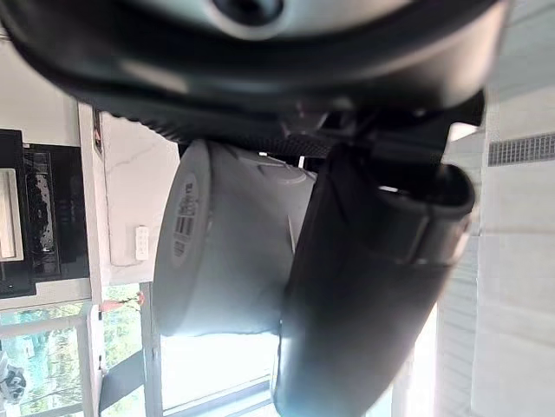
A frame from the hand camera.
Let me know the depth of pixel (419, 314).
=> 2.4 inches
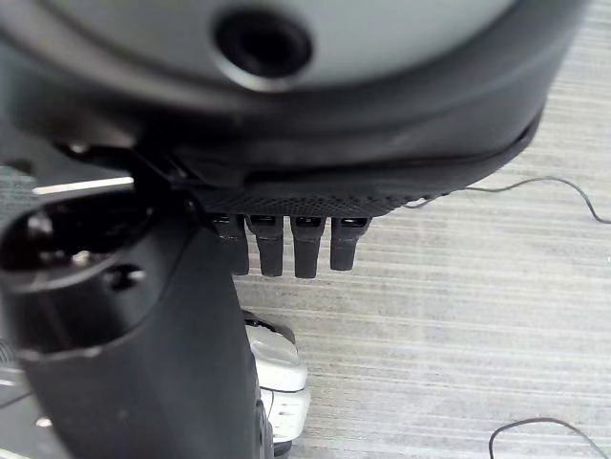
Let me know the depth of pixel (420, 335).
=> 22.7 inches
